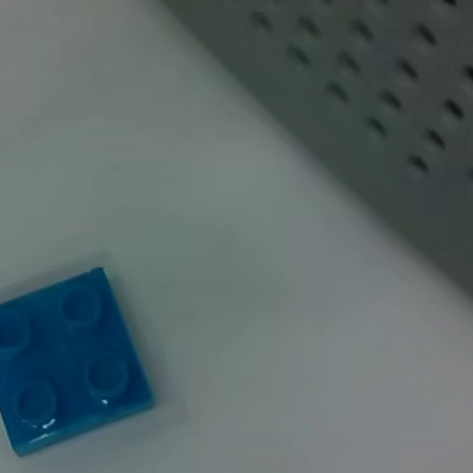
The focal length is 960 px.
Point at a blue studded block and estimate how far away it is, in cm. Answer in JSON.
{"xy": [59, 367], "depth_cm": 20.5}
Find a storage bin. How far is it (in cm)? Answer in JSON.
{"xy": [426, 104], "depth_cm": 17.0}
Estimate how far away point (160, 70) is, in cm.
23.4
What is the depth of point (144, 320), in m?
0.215
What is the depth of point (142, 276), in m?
0.218
